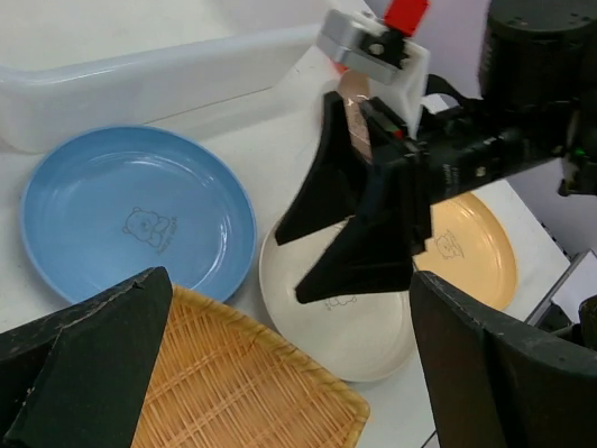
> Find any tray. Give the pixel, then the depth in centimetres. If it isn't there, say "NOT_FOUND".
(233, 405), 36 cm
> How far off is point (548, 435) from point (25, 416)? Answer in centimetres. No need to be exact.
Roughly 9 cm.
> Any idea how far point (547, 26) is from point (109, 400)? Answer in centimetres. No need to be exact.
Roughly 25 cm.
